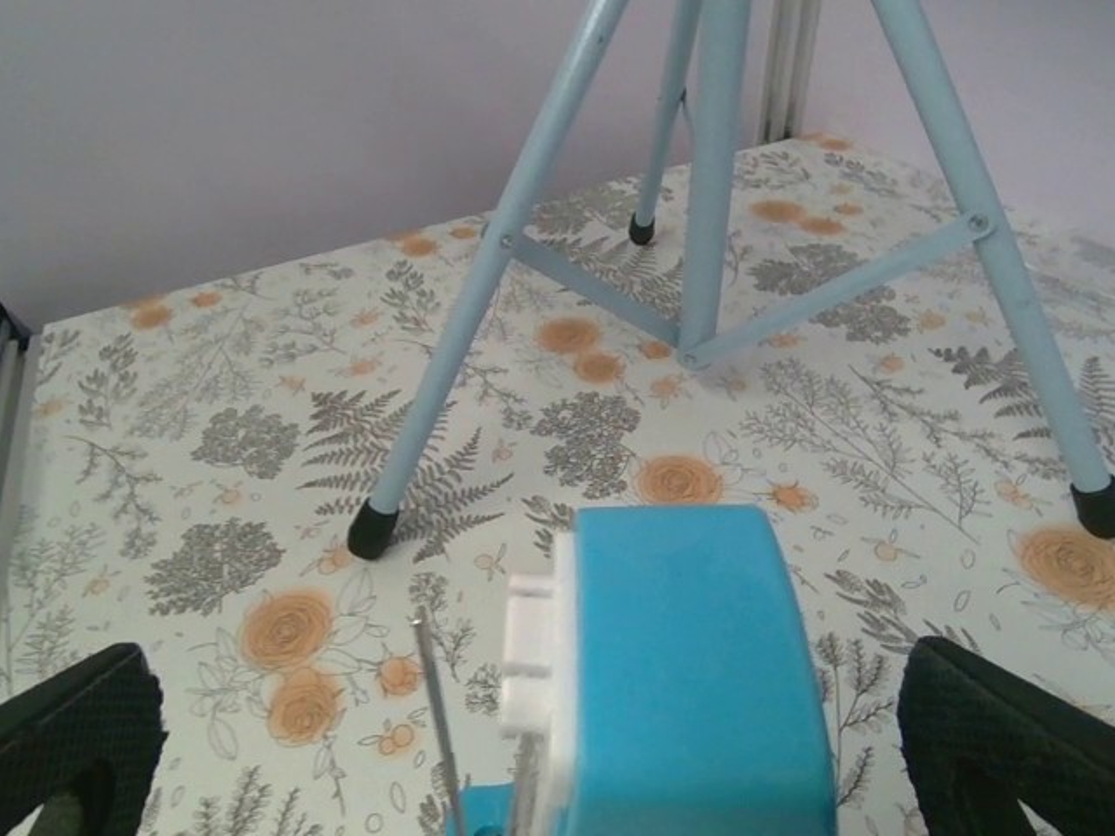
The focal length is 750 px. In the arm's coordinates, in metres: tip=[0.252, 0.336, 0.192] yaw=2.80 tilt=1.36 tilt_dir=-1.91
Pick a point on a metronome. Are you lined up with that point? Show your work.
Metronome: pixel (701, 662)
Spot straight below the gripper: (534, 690)
Gap right in the picture ≈ 0.018 m
Gap up in the picture ≈ -0.007 m (measured in the arm's xy plane; from this camera angle, the point appears above the landing spot)
Picture right, in the arm's axes = (cos(yaw), sin(yaw)) = (cos(2.80), sin(2.80)) = (-0.942, 0.335)
Picture up, in the arm's axes = (-sin(yaw), cos(yaw)) = (-0.335, -0.942)
Move = gap right × picture right + gap up × picture up = 0.018 × (-0.942, 0.335) + (-0.007) × (-0.335, -0.942) = (-0.015, 0.013) m
New position = tip + move = (0.252, 0.336) + (-0.015, 0.013) = (0.237, 0.349) m
Length of the move = √((-0.015)² + 0.013²) = 0.01985 m
Lined up (within 0.02 m)? 0.01985 < 0.02, so yes
